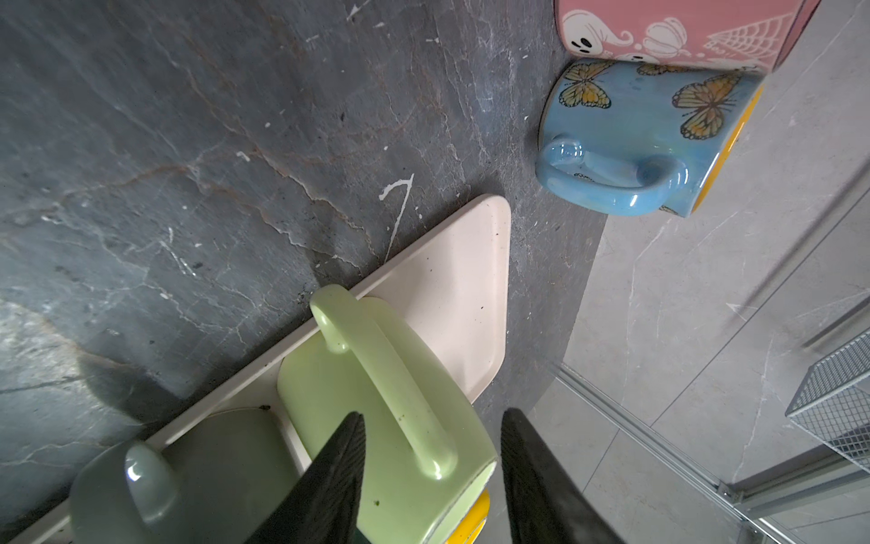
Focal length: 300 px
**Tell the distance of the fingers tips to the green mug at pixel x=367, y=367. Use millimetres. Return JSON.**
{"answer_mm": 40}

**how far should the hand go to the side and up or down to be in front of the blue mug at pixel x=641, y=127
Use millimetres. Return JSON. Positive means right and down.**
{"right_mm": 132, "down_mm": -70}

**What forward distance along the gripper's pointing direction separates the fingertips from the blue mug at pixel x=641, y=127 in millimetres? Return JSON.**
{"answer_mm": 142}

